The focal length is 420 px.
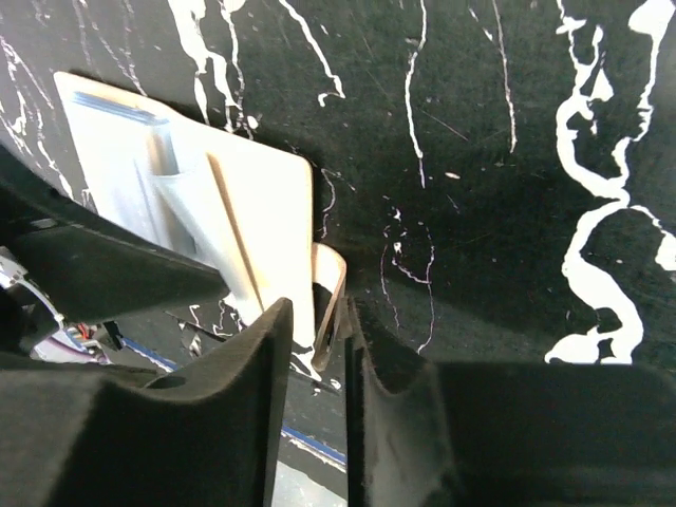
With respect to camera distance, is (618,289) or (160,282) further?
(160,282)

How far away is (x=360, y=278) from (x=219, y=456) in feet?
0.370

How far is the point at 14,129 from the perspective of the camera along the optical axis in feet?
0.900

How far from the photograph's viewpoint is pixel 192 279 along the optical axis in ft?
0.624

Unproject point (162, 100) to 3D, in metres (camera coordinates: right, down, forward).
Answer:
(-0.077, -0.068, 0.180)

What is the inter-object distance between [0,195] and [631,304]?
0.680ft

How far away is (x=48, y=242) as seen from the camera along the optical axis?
160mm

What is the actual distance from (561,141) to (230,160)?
118 millimetres

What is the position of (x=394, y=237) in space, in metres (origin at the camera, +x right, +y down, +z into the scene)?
(0.020, -0.007, 0.152)

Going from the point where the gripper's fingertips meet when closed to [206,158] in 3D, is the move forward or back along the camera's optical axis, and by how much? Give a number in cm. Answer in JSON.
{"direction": "forward", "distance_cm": 2.3}

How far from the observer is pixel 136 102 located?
18.6cm

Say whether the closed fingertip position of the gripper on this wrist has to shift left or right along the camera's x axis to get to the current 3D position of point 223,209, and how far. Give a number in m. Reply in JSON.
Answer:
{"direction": "left", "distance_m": 0.042}

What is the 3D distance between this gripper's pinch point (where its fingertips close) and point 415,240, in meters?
0.042

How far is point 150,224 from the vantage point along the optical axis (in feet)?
0.710

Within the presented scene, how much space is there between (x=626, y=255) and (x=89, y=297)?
0.203m

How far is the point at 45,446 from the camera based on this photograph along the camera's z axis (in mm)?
31

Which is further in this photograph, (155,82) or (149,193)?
(149,193)

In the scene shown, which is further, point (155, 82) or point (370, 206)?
point (155, 82)

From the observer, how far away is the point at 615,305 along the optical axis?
0.398ft

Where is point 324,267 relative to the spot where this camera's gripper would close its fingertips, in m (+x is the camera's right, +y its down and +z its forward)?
(0.002, -0.012, 0.026)

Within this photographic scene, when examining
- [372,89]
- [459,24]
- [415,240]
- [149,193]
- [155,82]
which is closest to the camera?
[459,24]

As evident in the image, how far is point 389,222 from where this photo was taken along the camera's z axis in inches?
5.89

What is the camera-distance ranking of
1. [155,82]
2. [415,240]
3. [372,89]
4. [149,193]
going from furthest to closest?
[149,193], [155,82], [415,240], [372,89]

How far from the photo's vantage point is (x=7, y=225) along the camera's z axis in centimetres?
15.2

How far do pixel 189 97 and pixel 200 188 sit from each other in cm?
3.7

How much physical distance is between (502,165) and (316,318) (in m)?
0.114

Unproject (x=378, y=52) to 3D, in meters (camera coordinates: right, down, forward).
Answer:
(0.011, -0.059, 0.119)
